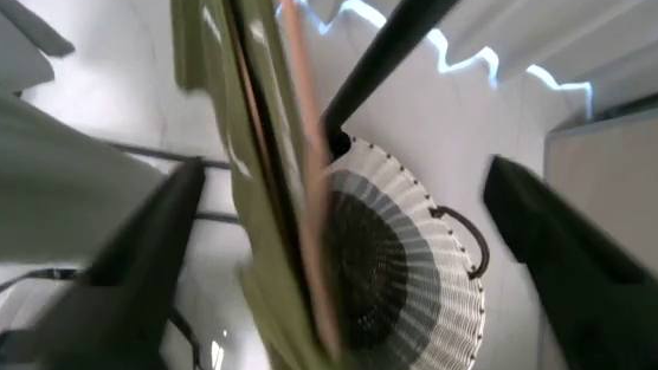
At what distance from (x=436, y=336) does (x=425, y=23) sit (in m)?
0.760

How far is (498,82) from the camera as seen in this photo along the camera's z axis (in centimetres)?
131.6

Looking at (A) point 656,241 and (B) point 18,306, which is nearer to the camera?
(B) point 18,306

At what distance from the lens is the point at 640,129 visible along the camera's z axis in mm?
1059

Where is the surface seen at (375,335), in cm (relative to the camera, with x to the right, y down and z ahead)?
(11.8, 37.7, 97.5)

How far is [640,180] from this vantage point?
1032mm

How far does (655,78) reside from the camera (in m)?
1.173

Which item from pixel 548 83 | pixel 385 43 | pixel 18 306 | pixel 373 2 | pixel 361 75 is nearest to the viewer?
pixel 385 43

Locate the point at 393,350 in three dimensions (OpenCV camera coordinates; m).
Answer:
(0.149, 0.381, 0.894)

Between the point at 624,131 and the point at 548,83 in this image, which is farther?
the point at 548,83

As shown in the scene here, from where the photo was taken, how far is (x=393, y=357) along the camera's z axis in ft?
2.874

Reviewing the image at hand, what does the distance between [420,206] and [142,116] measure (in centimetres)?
78.4

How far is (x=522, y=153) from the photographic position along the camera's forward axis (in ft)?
4.284

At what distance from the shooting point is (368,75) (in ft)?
0.810

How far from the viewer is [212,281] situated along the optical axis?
1.038 m

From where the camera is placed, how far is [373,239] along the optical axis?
1.014 metres

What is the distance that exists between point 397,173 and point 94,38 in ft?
3.051

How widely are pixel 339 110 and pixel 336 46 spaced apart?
0.949m

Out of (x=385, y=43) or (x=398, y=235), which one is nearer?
(x=385, y=43)

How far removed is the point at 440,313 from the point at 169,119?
2.781ft

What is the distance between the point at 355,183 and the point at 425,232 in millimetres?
194

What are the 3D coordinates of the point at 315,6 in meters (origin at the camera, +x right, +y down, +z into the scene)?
(-0.040, -0.539, 1.140)

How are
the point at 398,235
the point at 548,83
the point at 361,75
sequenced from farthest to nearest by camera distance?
the point at 548,83 → the point at 398,235 → the point at 361,75
